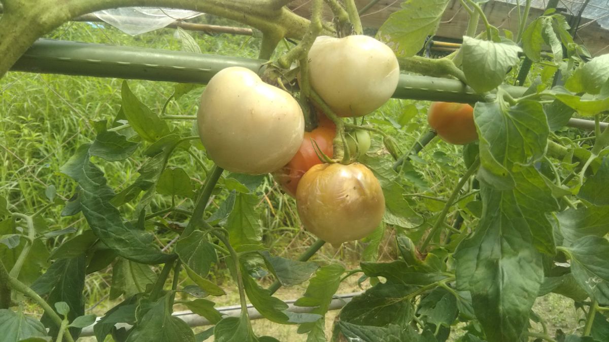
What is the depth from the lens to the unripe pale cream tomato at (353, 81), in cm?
39.1
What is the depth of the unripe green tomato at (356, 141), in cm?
46.6
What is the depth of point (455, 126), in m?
0.684
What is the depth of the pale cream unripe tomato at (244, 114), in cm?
35.4
